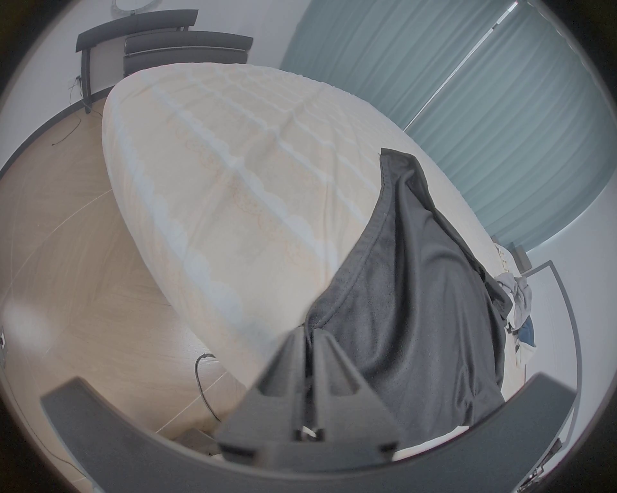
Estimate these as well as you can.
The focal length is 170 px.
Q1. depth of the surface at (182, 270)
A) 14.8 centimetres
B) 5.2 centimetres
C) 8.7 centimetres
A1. C

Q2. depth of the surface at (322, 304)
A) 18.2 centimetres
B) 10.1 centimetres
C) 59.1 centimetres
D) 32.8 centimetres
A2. B

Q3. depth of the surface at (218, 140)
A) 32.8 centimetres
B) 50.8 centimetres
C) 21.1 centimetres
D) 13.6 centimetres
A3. D

